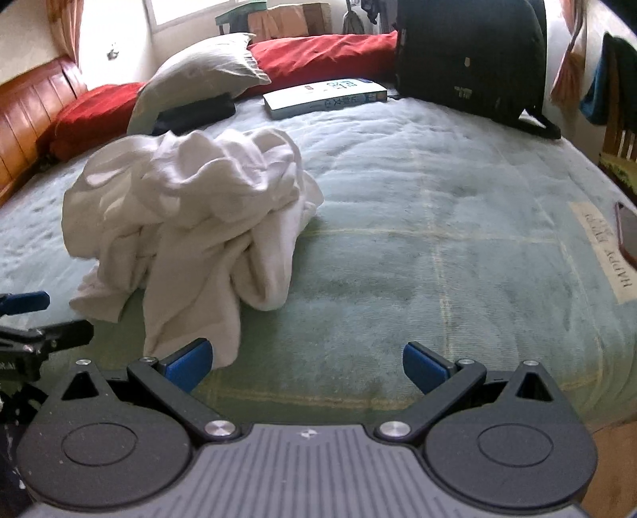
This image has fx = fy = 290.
- closest to lens, pixel (x=417, y=73) or pixel (x=93, y=118): pixel (x=417, y=73)
- viewer distance to pixel (x=92, y=108) (centimetres): 79.1
- pixel (x=330, y=30) depth from viewpoint (centimetres): 147.1
- pixel (x=146, y=85) observed depth (centimetres): 69.7
- pixel (x=475, y=324) distance to camera (centimetres): 19.0
